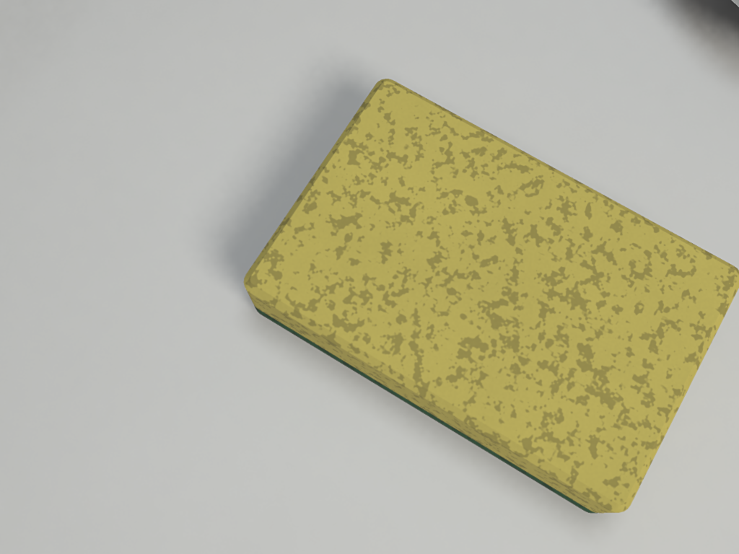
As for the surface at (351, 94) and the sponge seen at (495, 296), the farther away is the surface at (351, 94).
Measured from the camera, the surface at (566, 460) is 204 mm away.
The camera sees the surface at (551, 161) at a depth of 256 mm.
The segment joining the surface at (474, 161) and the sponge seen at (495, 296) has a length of 39 mm.
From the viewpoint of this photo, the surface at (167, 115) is 260 mm away.
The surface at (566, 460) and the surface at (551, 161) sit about 98 mm from each other.
